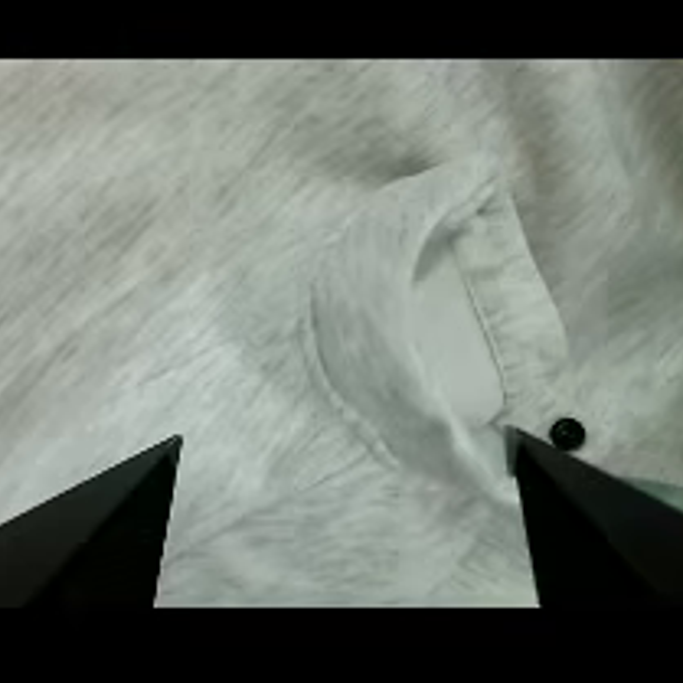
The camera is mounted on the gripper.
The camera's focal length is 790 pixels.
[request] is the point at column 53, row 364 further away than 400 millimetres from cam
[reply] No.
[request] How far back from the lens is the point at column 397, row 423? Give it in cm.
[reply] 23.8 centimetres.
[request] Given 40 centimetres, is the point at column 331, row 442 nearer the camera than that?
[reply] Yes.
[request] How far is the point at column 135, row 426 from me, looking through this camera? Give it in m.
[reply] 0.226 metres.
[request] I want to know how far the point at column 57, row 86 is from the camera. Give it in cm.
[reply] 21.2 centimetres.
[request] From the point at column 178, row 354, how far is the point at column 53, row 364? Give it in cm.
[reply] 3.5 centimetres.
